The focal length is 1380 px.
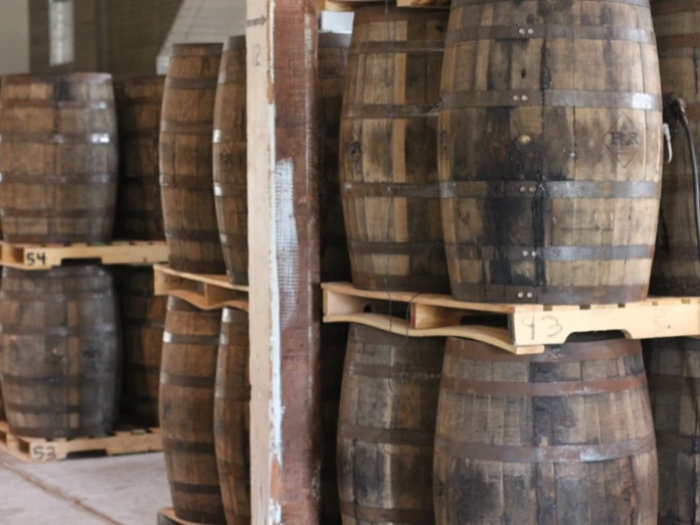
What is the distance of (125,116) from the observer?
9.63 metres

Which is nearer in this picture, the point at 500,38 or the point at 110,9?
the point at 500,38

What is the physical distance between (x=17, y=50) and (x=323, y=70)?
451 inches

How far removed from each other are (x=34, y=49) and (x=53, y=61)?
1.16ft

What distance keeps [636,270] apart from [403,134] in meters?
1.07

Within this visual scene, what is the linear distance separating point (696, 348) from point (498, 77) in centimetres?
143

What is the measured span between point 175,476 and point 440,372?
2.01 meters

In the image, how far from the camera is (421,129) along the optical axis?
17.6 ft

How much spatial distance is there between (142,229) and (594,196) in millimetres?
5352

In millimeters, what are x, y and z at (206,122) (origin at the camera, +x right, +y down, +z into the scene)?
(-727, -712, 6990)

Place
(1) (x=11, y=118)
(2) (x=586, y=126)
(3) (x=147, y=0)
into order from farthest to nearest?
1. (3) (x=147, y=0)
2. (1) (x=11, y=118)
3. (2) (x=586, y=126)

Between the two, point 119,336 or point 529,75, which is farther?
point 119,336

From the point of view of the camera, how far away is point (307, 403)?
570 cm

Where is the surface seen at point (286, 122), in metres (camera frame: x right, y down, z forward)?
(-0.26, -0.57, 5.62)

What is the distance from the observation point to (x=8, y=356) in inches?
366

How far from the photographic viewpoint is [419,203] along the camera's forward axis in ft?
17.7

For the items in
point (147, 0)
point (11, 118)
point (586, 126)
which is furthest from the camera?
point (147, 0)

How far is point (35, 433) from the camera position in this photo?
9.32 metres

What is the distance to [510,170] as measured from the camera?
15.8ft

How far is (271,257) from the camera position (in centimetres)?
560

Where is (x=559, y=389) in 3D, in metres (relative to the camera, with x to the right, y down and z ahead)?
(0.74, 0.45, 4.87)

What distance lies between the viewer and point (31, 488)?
8450 millimetres
